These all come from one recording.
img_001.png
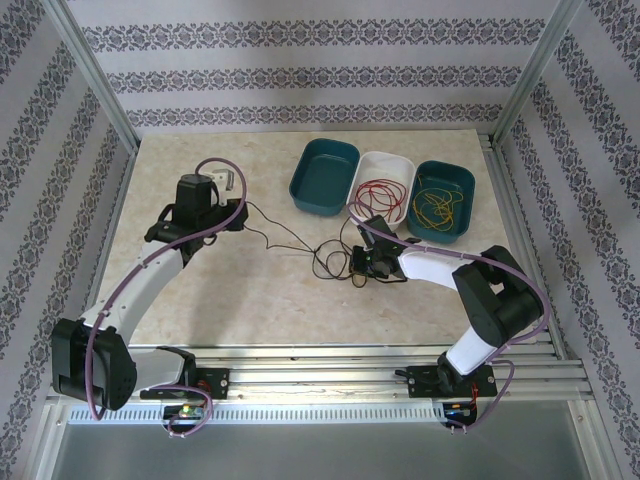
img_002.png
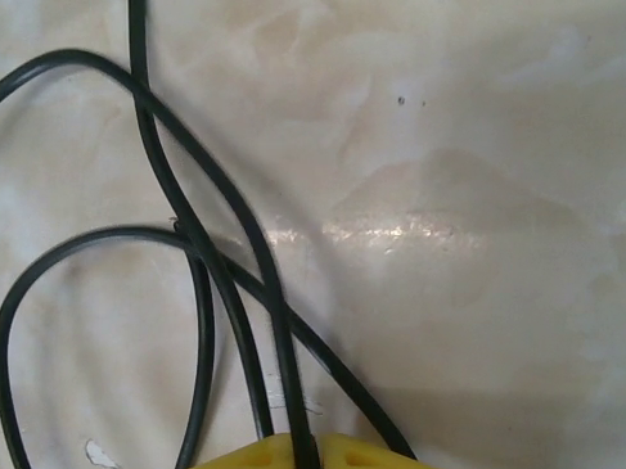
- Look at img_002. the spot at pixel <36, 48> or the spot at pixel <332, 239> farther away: The spot at pixel <36, 48>.
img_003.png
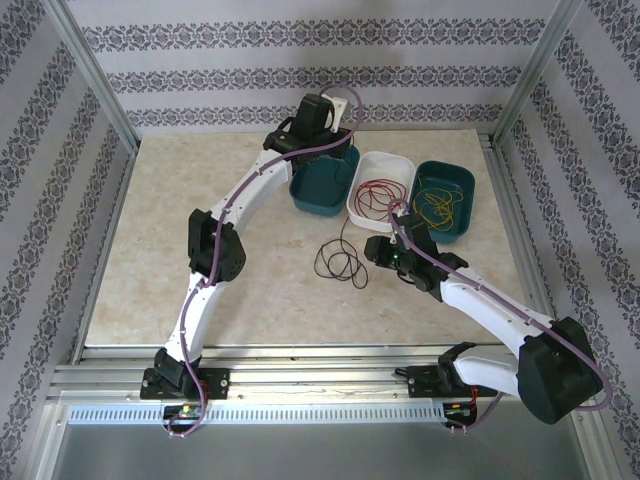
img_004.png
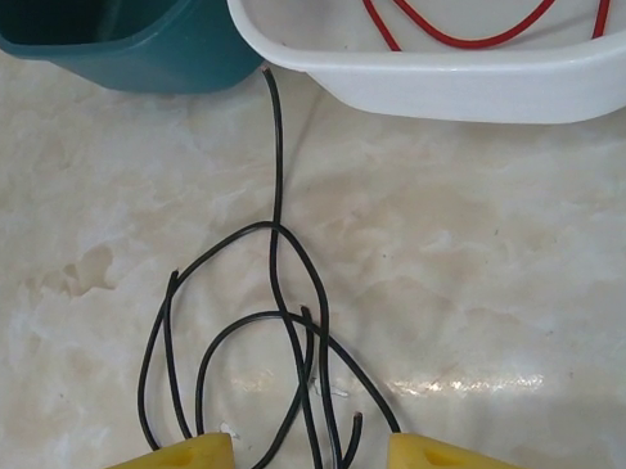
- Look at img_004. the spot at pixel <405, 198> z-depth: 21 centimeters.
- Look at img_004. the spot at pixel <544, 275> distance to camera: 18 centimeters.
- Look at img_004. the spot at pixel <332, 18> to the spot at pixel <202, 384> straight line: 18 centimeters.
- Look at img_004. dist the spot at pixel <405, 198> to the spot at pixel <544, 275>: 6 centimeters.
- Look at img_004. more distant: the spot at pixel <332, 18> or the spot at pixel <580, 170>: The spot at pixel <332, 18>.
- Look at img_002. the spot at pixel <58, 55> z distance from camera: 11 centimeters.
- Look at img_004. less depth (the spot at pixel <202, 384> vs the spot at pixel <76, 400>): The spot at pixel <202, 384>.
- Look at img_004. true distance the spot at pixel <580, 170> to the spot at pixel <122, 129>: 24 centimeters.
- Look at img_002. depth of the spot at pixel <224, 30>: 10 centimeters.
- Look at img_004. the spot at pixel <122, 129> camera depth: 30 centimeters.
